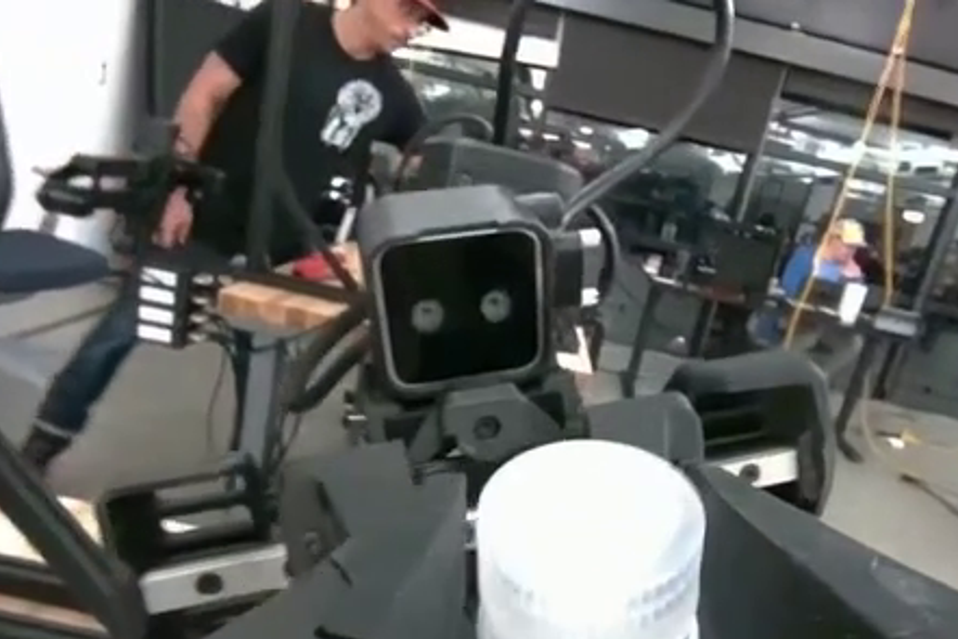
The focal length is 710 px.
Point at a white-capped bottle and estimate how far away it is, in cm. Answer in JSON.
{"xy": [586, 607], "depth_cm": 8.9}
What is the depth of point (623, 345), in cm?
406.0
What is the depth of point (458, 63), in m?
4.268
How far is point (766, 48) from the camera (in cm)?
405.1
